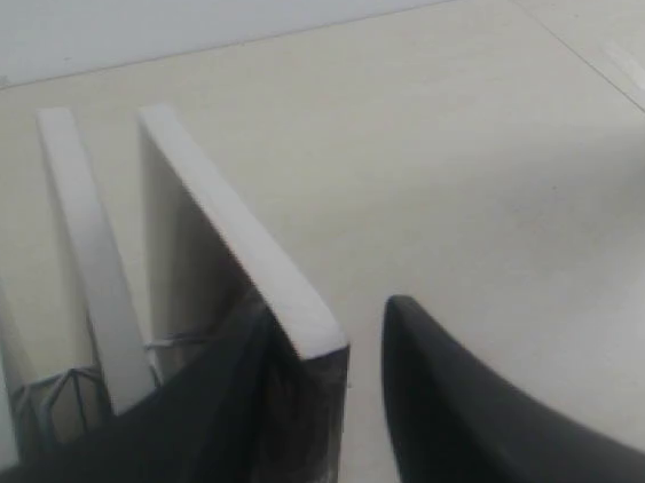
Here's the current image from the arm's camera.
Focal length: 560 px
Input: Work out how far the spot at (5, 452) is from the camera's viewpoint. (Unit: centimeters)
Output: around 12.9 cm
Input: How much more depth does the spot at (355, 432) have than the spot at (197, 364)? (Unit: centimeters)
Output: around 26.3 cm
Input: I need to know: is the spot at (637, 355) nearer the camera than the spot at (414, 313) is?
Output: nope
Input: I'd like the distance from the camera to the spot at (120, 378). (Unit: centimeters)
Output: around 14.2 cm
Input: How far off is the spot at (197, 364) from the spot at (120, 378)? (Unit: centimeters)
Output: around 6.4 cm
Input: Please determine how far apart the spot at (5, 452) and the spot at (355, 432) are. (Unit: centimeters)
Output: around 24.9 cm
